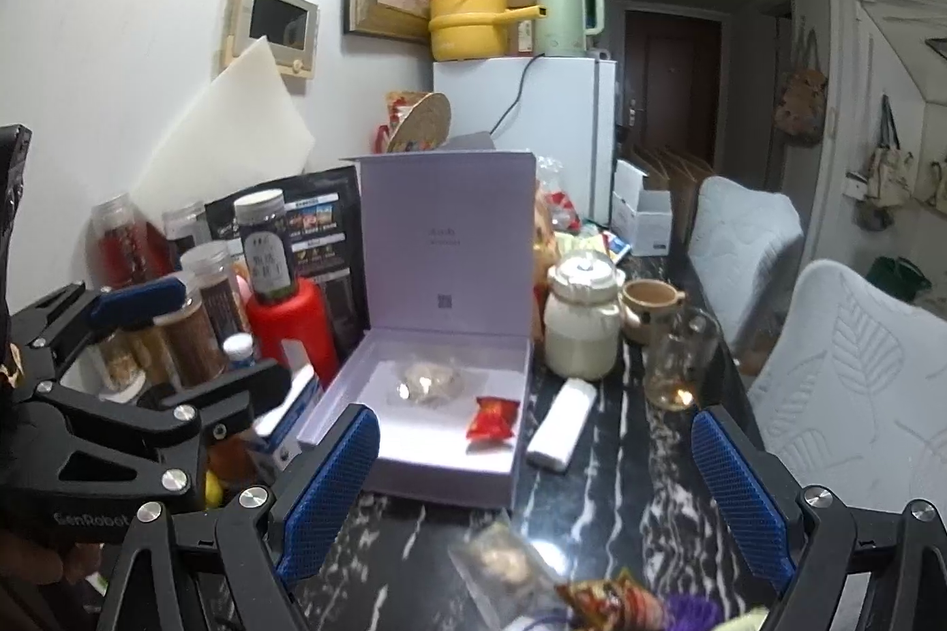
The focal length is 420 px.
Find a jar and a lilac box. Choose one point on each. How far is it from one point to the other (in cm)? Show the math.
Jar: pixel (584, 283), depth: about 47.4 cm
Lilac box: pixel (448, 219), depth: about 49.0 cm
Difference in the image plane: about 17.7 cm
Depth difference = 49.0 - 47.4 = 1.6 cm
Straight-line distance = sqrt(difference in the image plane^2 + depth difference^2) = sqrt(17.7^2 + 1.6^2) = 17.8 cm
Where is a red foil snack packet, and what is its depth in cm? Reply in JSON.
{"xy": [493, 421], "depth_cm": 43.3}
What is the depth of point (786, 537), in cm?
6.2
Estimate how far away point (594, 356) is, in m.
0.511
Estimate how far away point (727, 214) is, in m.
0.837
